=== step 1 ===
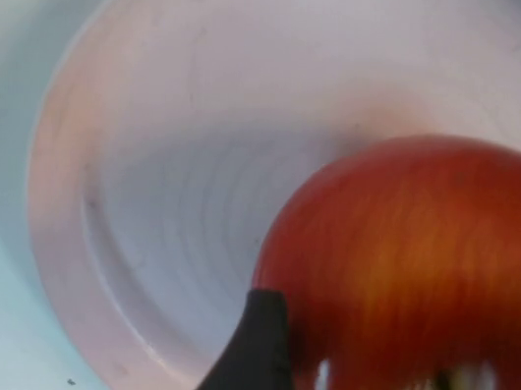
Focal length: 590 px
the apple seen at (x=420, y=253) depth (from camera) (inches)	4.2
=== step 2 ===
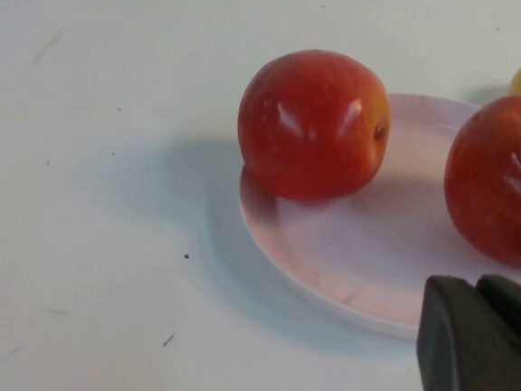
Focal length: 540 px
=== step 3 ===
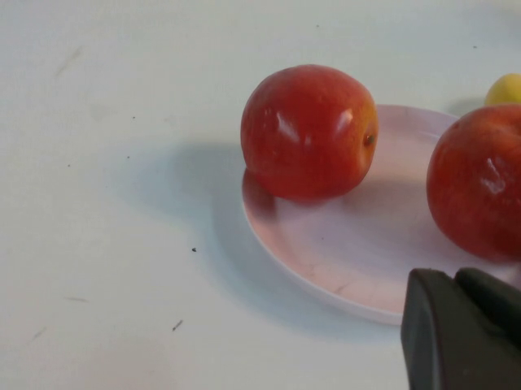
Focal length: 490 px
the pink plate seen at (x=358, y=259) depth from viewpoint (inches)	10.6
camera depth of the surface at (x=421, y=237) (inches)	11.1
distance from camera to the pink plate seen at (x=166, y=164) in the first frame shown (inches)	7.1
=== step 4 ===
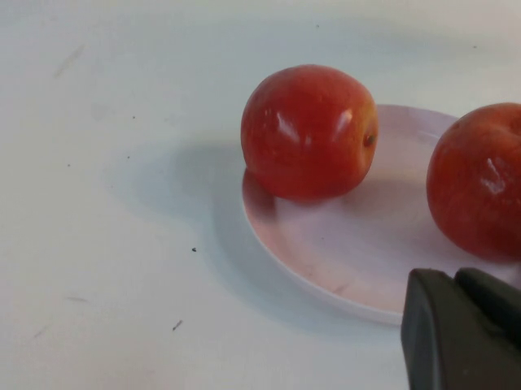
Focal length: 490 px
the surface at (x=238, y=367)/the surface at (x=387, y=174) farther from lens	surface at (x=387, y=174)
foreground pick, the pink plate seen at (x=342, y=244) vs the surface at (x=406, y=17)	pink plate seen at (x=342, y=244)
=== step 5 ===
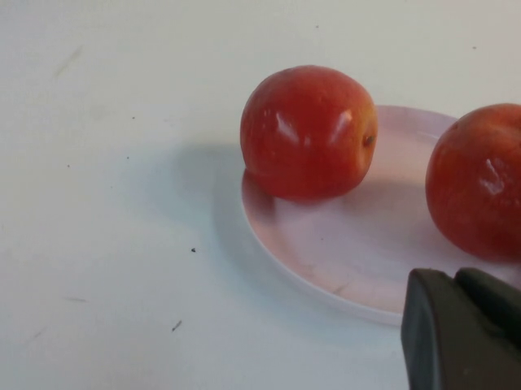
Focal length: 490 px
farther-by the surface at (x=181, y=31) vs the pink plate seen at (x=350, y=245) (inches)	8.8
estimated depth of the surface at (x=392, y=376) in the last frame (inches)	8.7
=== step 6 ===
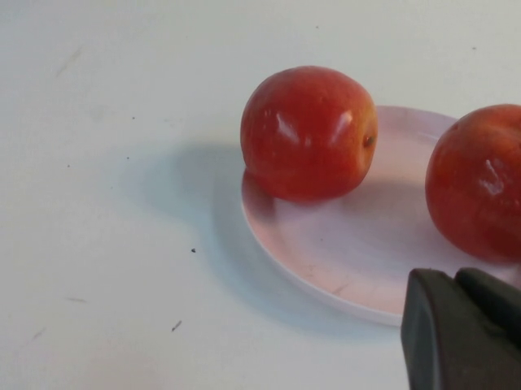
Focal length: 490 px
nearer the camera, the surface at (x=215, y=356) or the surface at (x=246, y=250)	surface at (x=215, y=356)
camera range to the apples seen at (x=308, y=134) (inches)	9.9
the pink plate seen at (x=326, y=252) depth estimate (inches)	10.8
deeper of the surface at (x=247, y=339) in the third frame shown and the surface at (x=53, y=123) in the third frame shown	surface at (x=53, y=123) in the third frame shown
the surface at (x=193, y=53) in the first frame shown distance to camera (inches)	6.5
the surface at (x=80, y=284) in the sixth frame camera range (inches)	10.3
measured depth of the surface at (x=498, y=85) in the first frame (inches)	6.3
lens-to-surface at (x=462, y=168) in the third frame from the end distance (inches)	9.4
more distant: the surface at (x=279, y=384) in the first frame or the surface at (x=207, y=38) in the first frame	surface at (x=207, y=38) in the first frame
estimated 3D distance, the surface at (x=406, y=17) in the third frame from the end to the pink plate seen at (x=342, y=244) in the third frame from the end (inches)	13.4
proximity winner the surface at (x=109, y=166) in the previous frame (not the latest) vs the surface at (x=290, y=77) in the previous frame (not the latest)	surface at (x=290, y=77) in the previous frame (not the latest)
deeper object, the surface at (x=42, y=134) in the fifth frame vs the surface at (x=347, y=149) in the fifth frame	surface at (x=42, y=134) in the fifth frame
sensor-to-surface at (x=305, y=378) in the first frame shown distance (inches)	4.3
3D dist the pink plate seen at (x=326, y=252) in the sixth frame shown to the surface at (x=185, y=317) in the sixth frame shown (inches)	3.4
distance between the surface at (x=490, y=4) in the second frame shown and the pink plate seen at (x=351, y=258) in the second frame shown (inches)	13.7
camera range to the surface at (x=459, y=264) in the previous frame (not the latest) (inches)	10.5
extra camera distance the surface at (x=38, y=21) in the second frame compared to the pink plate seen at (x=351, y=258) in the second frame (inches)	8.5
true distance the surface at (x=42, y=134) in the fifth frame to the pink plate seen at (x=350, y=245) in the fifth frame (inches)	9.5
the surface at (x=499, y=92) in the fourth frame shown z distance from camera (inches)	15.8
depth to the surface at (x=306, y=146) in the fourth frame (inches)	9.9
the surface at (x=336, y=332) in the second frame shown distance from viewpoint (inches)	9.6
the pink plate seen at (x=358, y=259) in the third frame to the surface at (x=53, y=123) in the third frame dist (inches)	9.9
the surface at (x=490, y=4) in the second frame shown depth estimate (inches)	19.8
